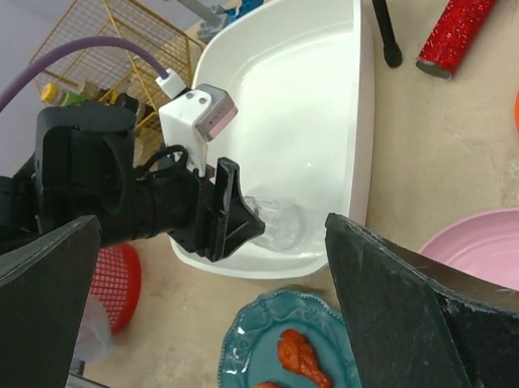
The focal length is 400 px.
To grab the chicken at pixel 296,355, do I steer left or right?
Confirmed: right.

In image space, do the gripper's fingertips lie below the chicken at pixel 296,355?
No.

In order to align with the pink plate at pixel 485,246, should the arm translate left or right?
right

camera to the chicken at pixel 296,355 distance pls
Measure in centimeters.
41.5 cm or so.

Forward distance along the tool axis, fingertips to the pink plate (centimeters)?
Around 9.0 cm forward.

